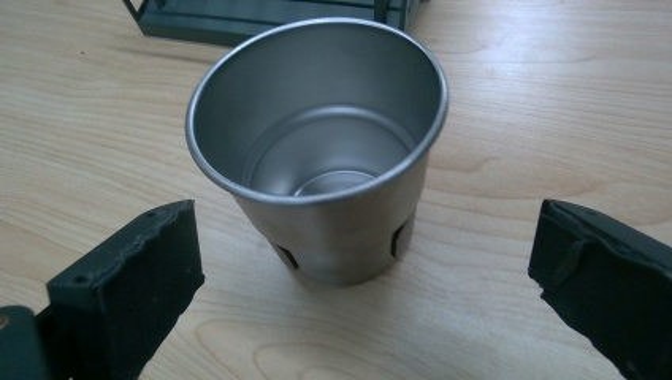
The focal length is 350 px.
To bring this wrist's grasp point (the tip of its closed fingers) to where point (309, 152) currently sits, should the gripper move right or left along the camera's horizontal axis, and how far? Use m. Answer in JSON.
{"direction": "left", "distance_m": 0.021}

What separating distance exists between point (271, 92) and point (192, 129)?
4.3 centimetres

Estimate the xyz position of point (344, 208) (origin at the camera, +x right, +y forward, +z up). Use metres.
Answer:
(0.002, 0.088, -0.005)

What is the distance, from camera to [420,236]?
6.44 inches

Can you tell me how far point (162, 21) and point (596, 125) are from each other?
0.32 meters

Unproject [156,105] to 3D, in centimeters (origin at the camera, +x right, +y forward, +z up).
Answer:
(-12.7, 24.4, 6.0)

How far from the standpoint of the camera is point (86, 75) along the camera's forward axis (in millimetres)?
276

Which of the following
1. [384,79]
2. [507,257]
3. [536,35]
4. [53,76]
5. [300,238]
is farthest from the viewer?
[53,76]

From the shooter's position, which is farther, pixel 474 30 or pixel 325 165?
pixel 474 30

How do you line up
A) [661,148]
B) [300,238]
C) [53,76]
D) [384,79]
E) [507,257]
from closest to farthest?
1. [300,238]
2. [384,79]
3. [507,257]
4. [661,148]
5. [53,76]

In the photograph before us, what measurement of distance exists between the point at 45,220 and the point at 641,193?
12.43 inches

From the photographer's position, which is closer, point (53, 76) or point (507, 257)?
point (507, 257)

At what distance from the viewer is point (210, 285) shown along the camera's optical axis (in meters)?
0.16

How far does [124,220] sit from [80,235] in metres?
0.03

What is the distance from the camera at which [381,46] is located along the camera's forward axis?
0.12 meters

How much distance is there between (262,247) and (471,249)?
0.10m

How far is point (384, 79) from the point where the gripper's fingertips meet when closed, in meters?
0.05

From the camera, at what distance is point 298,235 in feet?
0.34

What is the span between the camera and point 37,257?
186 mm

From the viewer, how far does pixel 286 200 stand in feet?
0.28

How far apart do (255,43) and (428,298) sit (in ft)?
0.40

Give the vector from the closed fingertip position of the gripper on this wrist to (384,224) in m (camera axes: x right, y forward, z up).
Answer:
(0.006, -0.006, -0.004)

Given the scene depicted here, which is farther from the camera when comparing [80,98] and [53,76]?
[53,76]

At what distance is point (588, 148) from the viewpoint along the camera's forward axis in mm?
178

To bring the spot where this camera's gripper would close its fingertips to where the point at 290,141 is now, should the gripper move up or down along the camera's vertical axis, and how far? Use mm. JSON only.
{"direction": "up", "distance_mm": 28}

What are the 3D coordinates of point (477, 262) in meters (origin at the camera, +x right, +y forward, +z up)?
(0.064, 0.153, -0.032)

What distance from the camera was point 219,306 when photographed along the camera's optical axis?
15.7 cm
